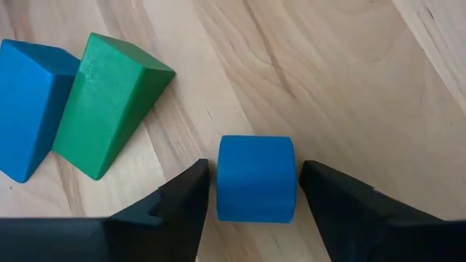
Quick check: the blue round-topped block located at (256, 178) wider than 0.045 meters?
No.

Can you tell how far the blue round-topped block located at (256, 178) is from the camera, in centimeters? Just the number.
8.4

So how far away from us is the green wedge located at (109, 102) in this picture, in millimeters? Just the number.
96

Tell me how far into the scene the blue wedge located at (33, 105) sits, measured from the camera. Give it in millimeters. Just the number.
96

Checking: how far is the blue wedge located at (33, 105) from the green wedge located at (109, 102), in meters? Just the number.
0.032

